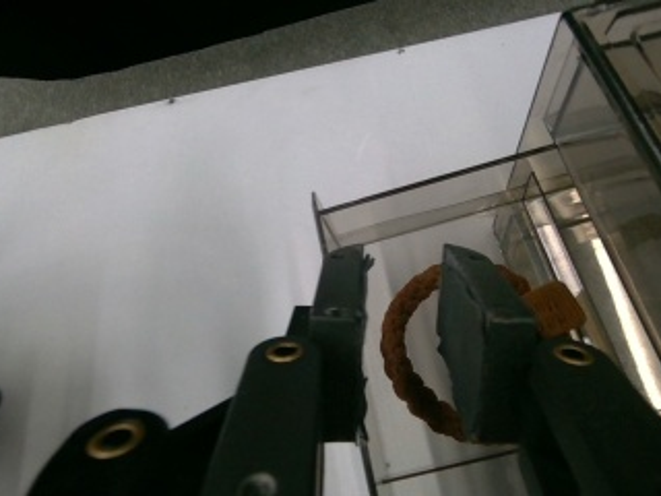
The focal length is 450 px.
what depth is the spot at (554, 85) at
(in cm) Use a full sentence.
The distance between the lens and the spot at (554, 85) is 10.8 cm.
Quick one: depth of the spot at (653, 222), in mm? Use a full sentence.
The distance from the camera to the spot at (653, 222) is 84 mm.
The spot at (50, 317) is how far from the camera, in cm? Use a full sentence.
The camera is separated from the spot at (50, 317) by 21.1 cm.
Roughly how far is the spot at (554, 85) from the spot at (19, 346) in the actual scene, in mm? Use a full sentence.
The Euclidean distance from the spot at (554, 85) to the spot at (19, 346) measures 233 mm.
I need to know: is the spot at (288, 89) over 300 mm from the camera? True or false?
false
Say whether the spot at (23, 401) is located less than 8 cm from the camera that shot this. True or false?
false
